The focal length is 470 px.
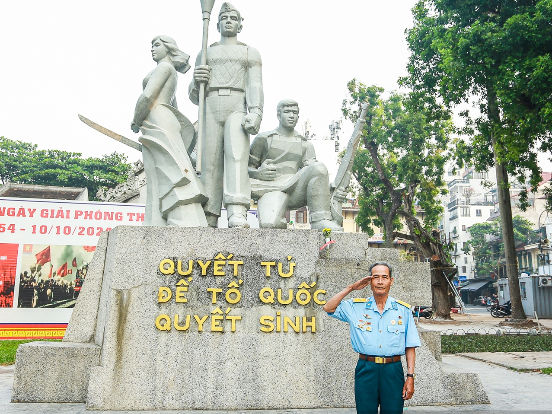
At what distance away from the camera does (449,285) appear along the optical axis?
20964mm

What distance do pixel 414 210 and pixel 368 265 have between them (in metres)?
19.0

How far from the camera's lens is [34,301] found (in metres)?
12.9

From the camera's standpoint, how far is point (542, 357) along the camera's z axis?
357 inches

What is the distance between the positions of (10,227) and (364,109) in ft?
36.2

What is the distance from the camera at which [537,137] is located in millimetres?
13886

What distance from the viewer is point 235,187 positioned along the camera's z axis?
5592 mm

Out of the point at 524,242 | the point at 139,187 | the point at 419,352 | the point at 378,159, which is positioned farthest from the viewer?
the point at 524,242

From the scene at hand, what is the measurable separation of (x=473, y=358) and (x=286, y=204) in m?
5.69

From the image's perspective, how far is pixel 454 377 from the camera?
485 centimetres

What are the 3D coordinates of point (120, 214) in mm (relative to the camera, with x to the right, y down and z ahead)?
(-4487, 235, 13480)

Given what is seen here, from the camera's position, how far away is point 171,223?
5447 mm

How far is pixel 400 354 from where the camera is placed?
112 inches

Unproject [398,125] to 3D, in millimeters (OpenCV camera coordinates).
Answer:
(5793, -3829, 23016)

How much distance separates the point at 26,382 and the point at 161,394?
4.85ft

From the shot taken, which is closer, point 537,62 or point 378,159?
point 537,62

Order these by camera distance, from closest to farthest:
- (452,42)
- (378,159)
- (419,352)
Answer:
(419,352) < (452,42) < (378,159)

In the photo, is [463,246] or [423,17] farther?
[463,246]

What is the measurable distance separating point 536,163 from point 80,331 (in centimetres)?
1389

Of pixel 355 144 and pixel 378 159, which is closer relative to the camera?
pixel 355 144

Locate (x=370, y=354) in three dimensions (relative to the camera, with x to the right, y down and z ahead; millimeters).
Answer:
(547, 862, 2775)

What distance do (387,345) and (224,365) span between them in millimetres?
2352

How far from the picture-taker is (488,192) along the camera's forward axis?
67669 millimetres
